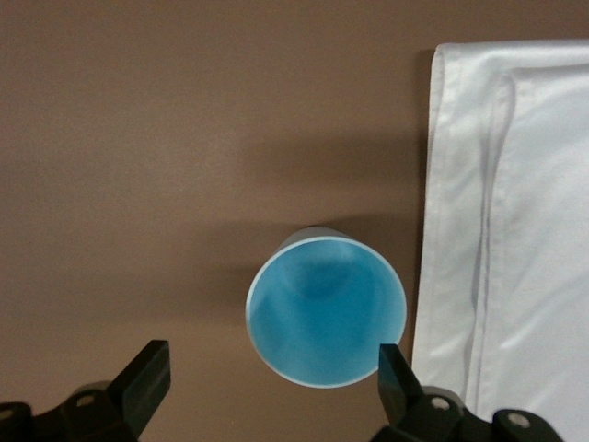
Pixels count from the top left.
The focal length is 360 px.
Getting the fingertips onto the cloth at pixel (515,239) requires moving 161mm right, 45mm up and 84mm forward.
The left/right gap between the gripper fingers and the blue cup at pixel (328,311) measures 31mm right.
